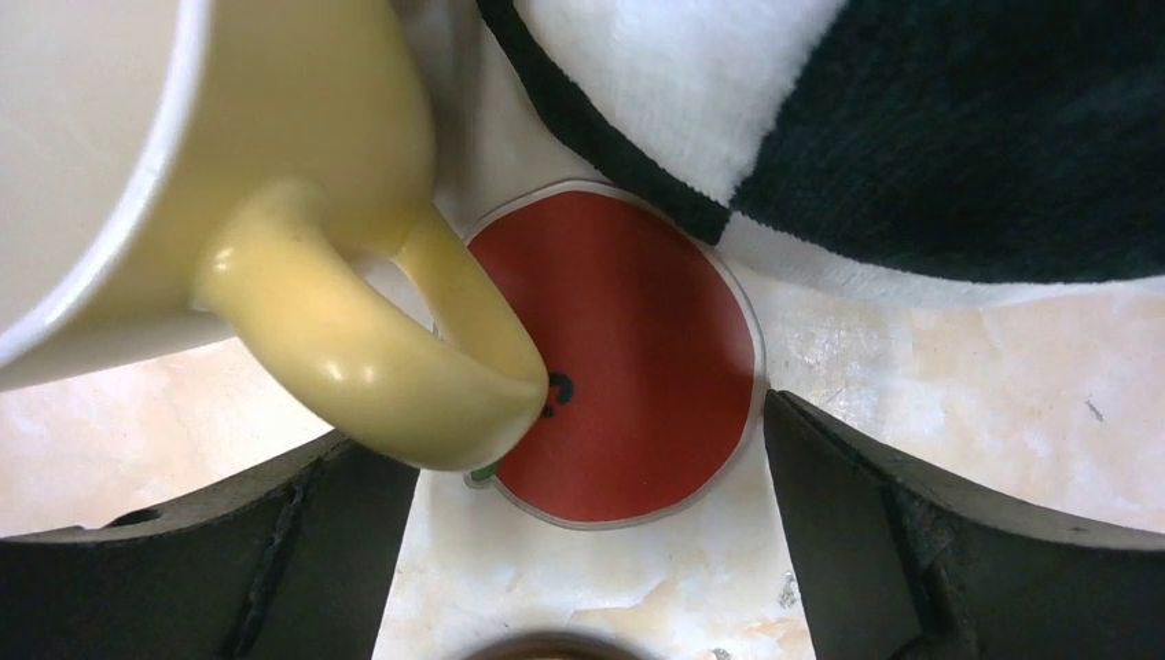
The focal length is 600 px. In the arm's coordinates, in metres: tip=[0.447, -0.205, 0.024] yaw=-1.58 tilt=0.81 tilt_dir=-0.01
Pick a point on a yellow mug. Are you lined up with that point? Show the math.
Yellow mug: at (220, 158)
Spot straight below the gripper: (592, 405)
Offset right in the image ≈ -0.033 m
Offset up in the image ≈ 0.041 m
Image right, in the arm's axes = (cos(yaw), sin(yaw)) = (cos(-1.58), sin(-1.58)) = (-0.009, -1.000)
Image up, in the arm's axes = (-sin(yaw), cos(yaw)) = (1.000, -0.009)
Move = offset right * image right + offset up * image up = -0.033 * (-0.009, -1.000) + 0.041 * (1.000, -0.009) = (0.041, 0.033) m
Target = tip + move = (0.447, -0.205) + (0.041, 0.033) = (0.488, -0.172) m
Distance to move = sqrt(0.041^2 + 0.033^2) = 0.053 m
Lined up (within 0.02 m)? 0.053 >= 0.02, so no
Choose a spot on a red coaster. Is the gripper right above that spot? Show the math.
Red coaster: at (628, 303)
Spot straight below the gripper: (592, 405)
Offset right in the image ≈ 0.009 m
Offset up in the image ≈ 0.026 m
Image right, in the arm's axes = (cos(yaw), sin(yaw)) = (cos(-1.58), sin(-1.58)) = (-0.009, -1.000)
Image up, in the arm's axes = (-sin(yaw), cos(yaw)) = (1.000, -0.009)
Move = offset right * image right + offset up * image up = 0.009 * (-0.009, -1.000) + 0.026 * (1.000, -0.009) = (0.026, -0.009) m
Target = tip + move = (0.447, -0.205) + (0.026, -0.009) = (0.473, -0.214) m
Distance to move = sqrt(0.026^2 + (-0.009)^2) = 0.028 m
Lined up (within 0.02 m)? 0.028 >= 0.02, so no
